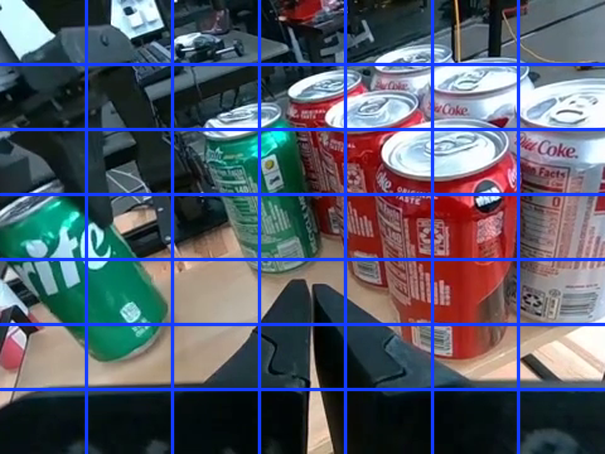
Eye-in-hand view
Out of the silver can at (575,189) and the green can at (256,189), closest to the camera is the silver can.
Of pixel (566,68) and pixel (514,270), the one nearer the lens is pixel (514,270).
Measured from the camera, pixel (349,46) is 309 cm away.
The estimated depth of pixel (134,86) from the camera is 56 cm.
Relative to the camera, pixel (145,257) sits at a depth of 65 cm.
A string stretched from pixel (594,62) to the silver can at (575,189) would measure 330 cm.
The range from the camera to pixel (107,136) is 98 cm.
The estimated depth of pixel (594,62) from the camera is 275 cm.
